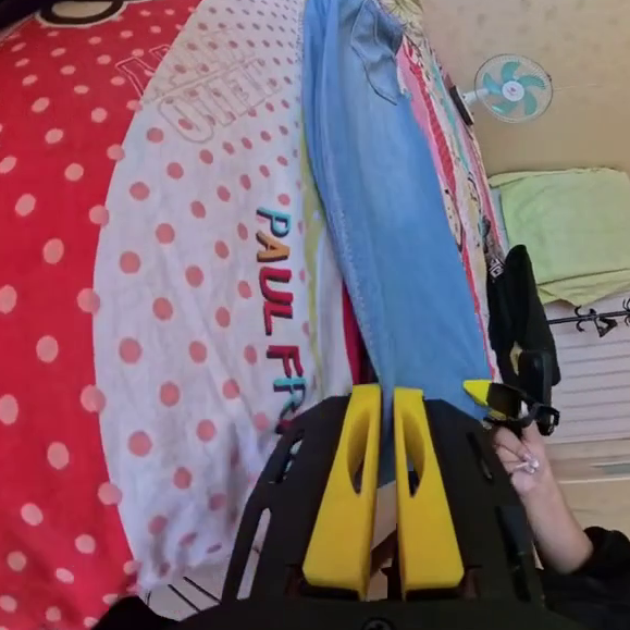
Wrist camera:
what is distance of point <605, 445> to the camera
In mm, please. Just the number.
1477
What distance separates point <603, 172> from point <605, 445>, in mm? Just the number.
2114
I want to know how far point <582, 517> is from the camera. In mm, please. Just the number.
746
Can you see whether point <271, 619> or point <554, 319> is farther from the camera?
point <554, 319>
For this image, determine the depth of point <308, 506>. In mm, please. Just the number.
69
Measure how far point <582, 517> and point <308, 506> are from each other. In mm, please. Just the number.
1503
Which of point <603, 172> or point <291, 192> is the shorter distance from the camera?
point <291, 192>
